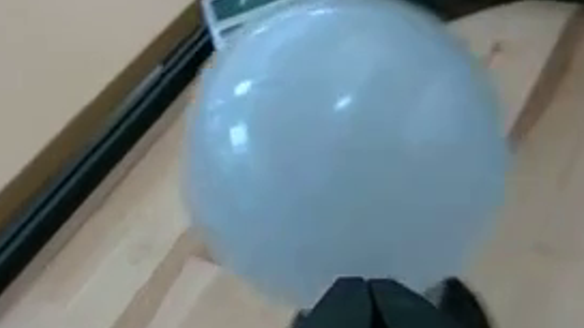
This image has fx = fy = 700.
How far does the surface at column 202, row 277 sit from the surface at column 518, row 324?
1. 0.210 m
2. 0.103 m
1
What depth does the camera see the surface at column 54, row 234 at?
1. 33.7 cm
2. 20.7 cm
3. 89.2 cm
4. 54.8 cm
4
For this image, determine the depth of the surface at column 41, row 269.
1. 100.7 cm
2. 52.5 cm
2
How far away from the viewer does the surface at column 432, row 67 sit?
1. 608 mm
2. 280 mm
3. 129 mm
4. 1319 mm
3
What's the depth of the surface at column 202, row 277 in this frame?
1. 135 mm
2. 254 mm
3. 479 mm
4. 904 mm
3
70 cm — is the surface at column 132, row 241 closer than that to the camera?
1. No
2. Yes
2
